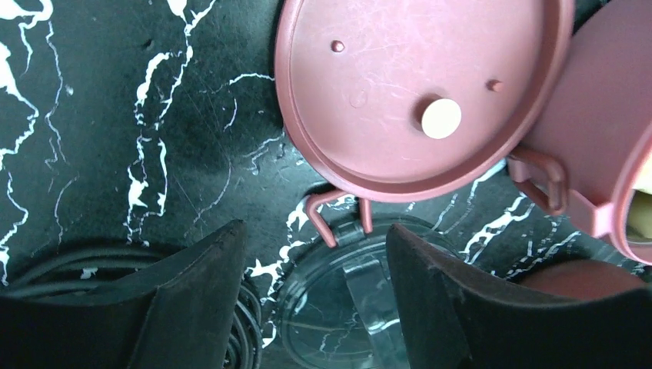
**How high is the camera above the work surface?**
around 16.1 cm

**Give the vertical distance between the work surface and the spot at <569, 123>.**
around 3.2 cm

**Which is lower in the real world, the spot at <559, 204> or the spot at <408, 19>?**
the spot at <408, 19>

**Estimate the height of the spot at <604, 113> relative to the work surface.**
around 4.5 cm

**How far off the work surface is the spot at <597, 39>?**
around 1.8 cm

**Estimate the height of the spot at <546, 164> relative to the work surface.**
around 3.2 cm

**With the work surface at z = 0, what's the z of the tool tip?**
around 4.4 cm

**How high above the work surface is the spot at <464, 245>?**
around 0.0 cm

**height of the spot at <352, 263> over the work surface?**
around 1.6 cm

